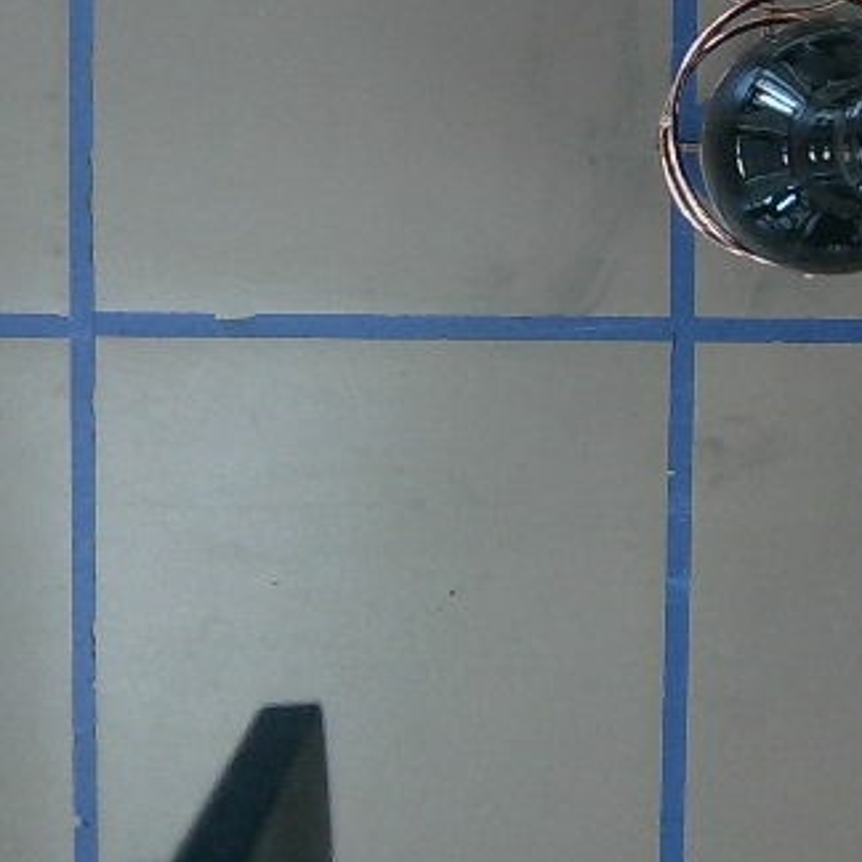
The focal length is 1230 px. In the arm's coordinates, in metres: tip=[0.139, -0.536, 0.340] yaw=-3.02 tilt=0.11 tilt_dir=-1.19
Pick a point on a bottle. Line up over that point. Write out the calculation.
Bottle: pixel (842, 150)
Going straight down, the gripper lands at: (659, 423)
Gap right in the image ≈ 0.036 m
Gap up in the image ≈ 0.085 m
Image right, in the arm's axes = (cos(yaw), sin(yaw)) = (cos(-3.02), sin(-3.02)) = (-0.993, -0.121)
Image up, in the arm's axes = (-sin(yaw), cos(yaw)) = (0.121, -0.993)
Move = gap right × image right + gap up × image up = 0.036 × (-0.993, -0.121) + 0.085 × (0.121, -0.993) = (-0.025, -0.089) m
Target = tip + move = (0.139, -0.536) + (-0.025, -0.089) = (0.114, -0.625) m
Distance to move = √((-0.025)² + (-0.089)²) = 0.092 m
Lined up already (within 0.02 m)? 0.092 ≥ 0.02, so no
